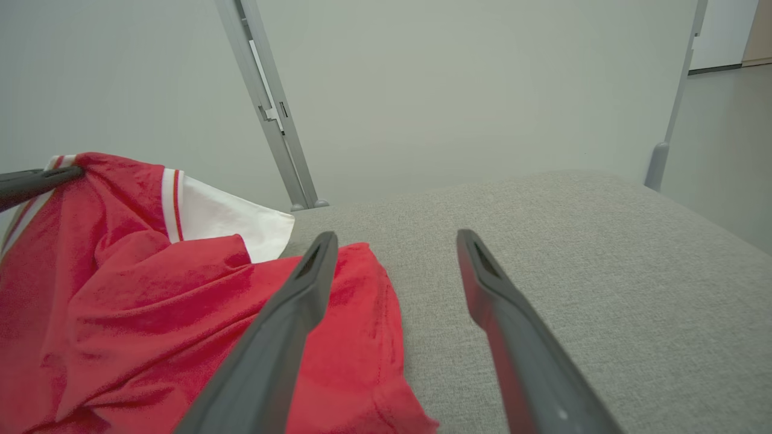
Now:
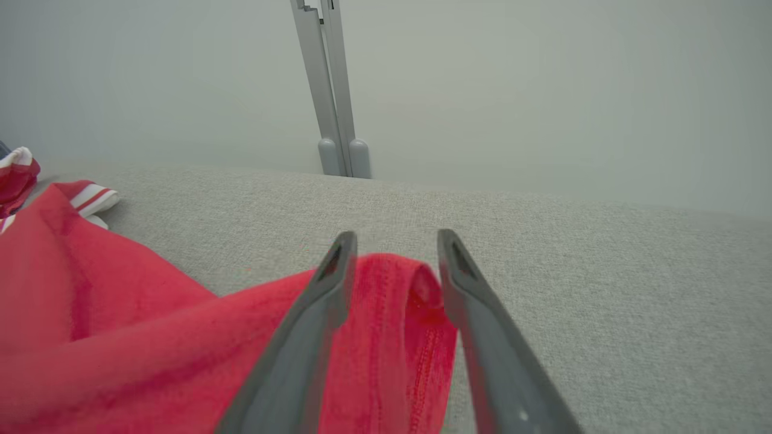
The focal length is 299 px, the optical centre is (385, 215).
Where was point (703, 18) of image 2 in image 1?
[509, 75]
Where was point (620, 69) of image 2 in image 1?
[474, 114]
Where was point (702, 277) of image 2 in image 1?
[507, 194]
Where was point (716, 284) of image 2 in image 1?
[514, 194]
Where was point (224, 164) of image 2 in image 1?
hidden
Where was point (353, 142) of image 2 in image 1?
[317, 202]
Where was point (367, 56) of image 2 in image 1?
[314, 141]
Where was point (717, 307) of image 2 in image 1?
[512, 202]
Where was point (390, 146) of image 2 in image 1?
[344, 198]
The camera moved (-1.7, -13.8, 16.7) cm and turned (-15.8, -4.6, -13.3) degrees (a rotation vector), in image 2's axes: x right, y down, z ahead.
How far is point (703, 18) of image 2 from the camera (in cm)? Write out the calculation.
In image 1: (509, 75)
Lens distortion: too large to triangulate
Estimated depth ≈ 37.3 cm
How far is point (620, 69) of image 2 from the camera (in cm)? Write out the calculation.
In image 1: (474, 114)
Lens distortion: too large to triangulate
Estimated depth ≈ 43.6 cm
